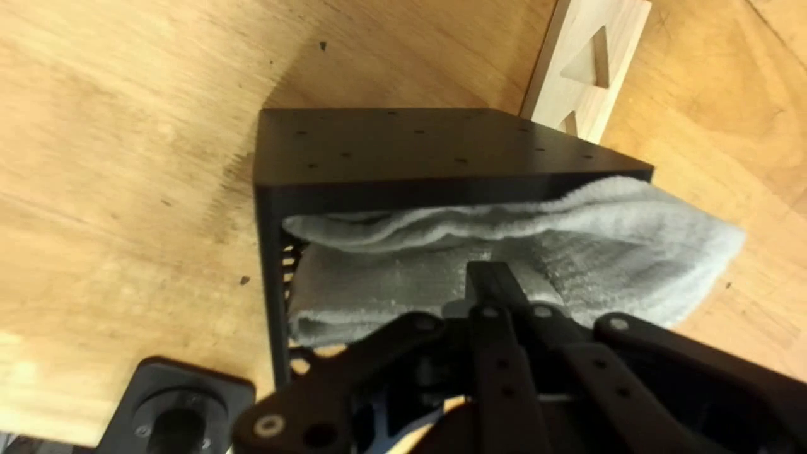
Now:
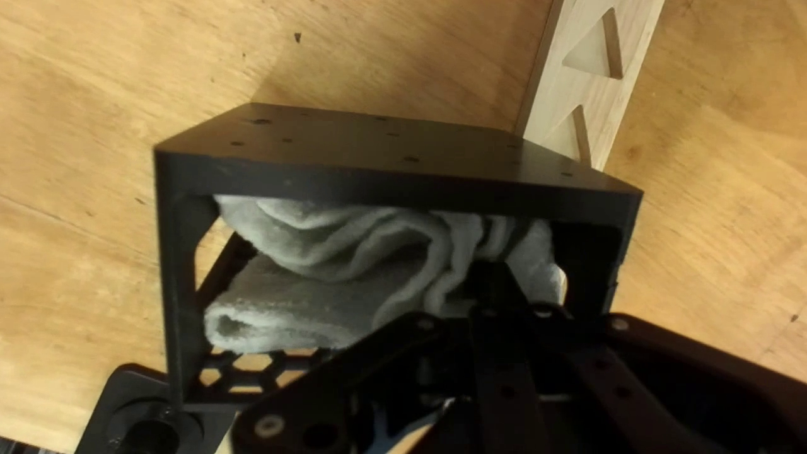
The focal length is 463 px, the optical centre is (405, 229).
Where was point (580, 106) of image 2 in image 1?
[573, 111]
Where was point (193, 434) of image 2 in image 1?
[218, 418]
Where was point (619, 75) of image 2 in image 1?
[606, 85]
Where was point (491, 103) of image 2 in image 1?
[495, 107]
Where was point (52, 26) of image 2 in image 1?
[78, 32]
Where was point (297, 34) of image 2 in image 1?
[323, 43]
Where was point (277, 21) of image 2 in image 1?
[304, 30]
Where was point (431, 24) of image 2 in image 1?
[446, 35]
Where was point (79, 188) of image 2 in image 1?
[104, 191]
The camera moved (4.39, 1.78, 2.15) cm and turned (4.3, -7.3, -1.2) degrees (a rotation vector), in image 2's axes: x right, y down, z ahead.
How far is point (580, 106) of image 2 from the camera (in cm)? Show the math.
In image 1: (573, 111)
Lens distortion: small
Without the rotation = (573, 111) rotated by (-4.3, 7.3, 1.2) degrees = (642, 146)
Shift in x = 642 - 580 = 62 px
Pixels from centre = 642 - 405 = 237 px
Depth = (focal length · move right - pixels from centre · move ahead) / shift = (463 · 4.39 - 237 · 2.15) / 62 = (2032.57 - 509.55) / 62 = 1523.02 / 62 = 24.6 cm
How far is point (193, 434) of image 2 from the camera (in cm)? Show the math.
In image 1: (218, 418)
Lens distortion: small
Without the rotation = (218, 418) rotated by (-4.3, 7.3, 1.2) degrees = (275, 447)
Shift in x = 275 - 193 = 82 px
Pixels from centre = 275 - 405 = -130 px
Depth = (focal length · move right - pixels from centre · move ahead) / shift = (463 · 4.39 - (-130) · 2.15) / 82 = (2032.57 - (-279.5)) / 82 = 2312.07 / 82 = 28.2 cm
